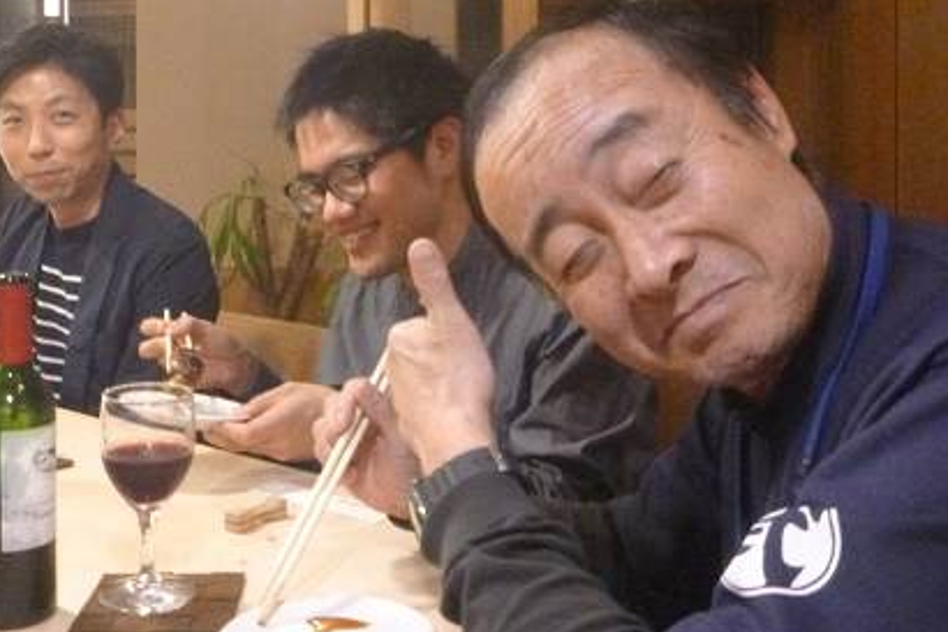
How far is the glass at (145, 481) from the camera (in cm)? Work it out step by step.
Opposite edges: (145, 382), (151, 617)
True size ≈ 17.0 cm
Size in the image = √((151 − 145)² + (617 − 382)²) = 235 px
Focal length ≈ 1160 px
Depth = focal length × true size ÷ size in the image = 1160 × 17.0 ÷ 235 = 83.9 cm
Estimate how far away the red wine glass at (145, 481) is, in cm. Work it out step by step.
Opposite edges: (146, 383), (153, 616)
True size ≈ 16.9 cm
Size in the image = √((153 − 146)² + (616 − 383)²) = 233 px
Depth = focal length × true size ÷ size in the image = 1160 × 16.9 ÷ 233 = 84.1 cm
